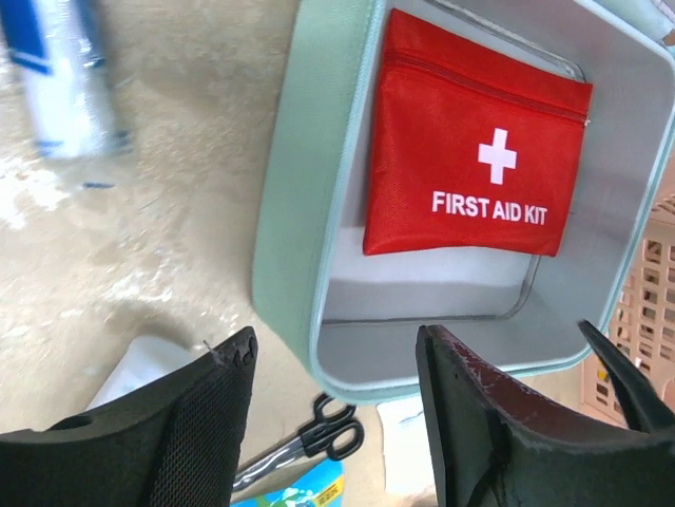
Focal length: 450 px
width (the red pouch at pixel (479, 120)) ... 12.5 cm
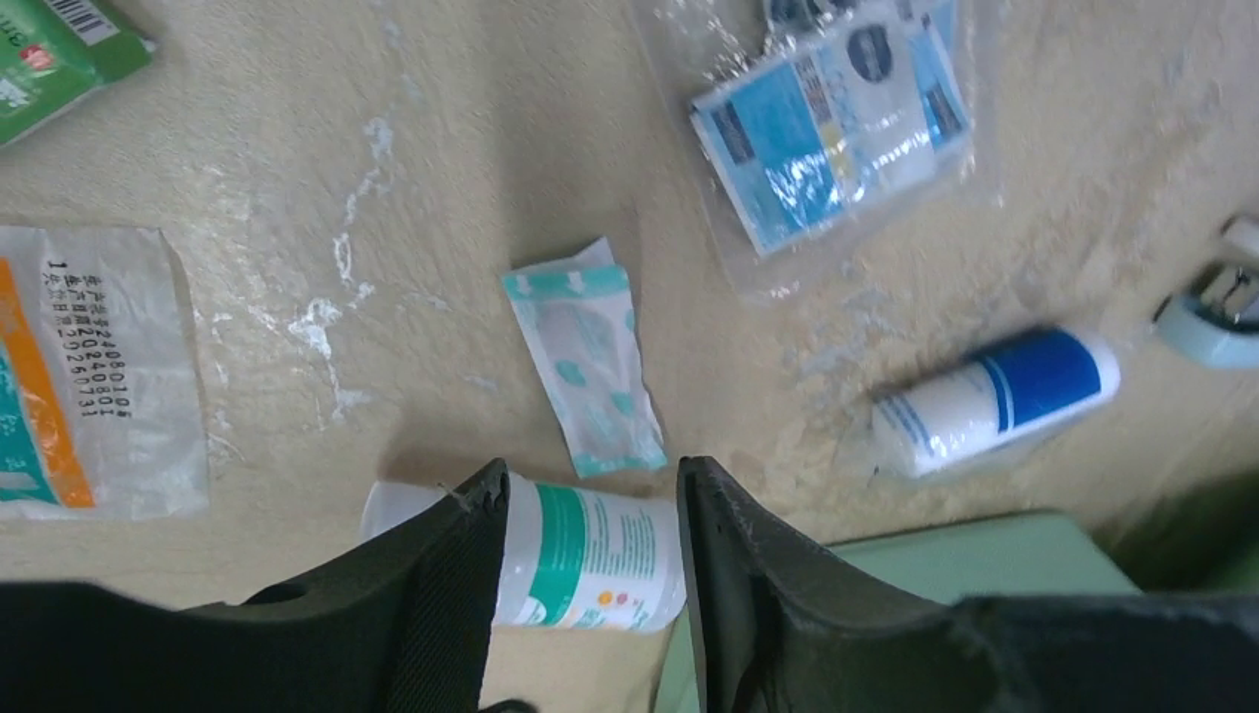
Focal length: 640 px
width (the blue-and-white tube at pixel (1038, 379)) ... 3.3 cm
